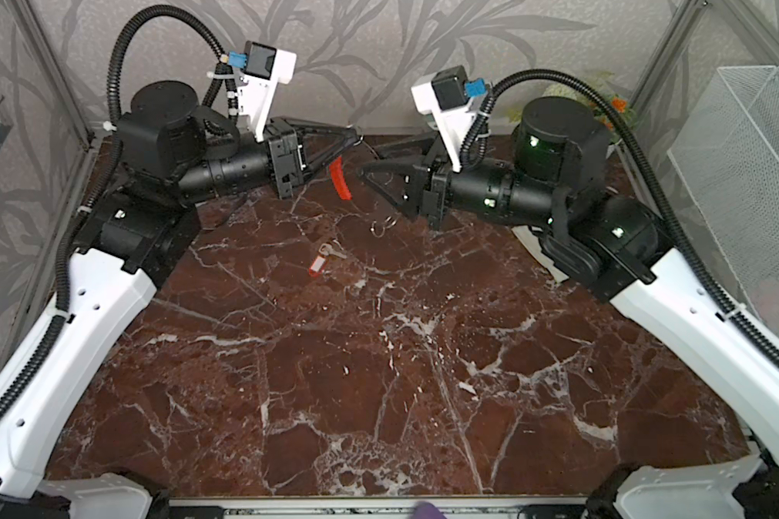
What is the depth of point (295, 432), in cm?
84.4
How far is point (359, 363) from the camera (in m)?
0.909
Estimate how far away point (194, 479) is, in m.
0.800
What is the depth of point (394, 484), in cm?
79.8
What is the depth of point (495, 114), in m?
0.521
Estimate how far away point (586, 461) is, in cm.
81.9
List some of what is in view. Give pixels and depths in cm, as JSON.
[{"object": "key with red tag", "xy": [325, 251], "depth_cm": 105.0}]
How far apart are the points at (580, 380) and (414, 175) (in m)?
0.568
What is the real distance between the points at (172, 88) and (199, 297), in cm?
56.9
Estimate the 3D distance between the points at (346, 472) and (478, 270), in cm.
41.5
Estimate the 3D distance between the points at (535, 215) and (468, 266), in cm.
52.8
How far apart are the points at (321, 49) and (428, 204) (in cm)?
66.1
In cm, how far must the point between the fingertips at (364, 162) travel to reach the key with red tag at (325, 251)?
46.8
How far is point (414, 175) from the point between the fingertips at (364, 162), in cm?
8.0
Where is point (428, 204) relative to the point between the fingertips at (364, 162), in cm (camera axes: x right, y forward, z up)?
5.6, -7.0, -4.3
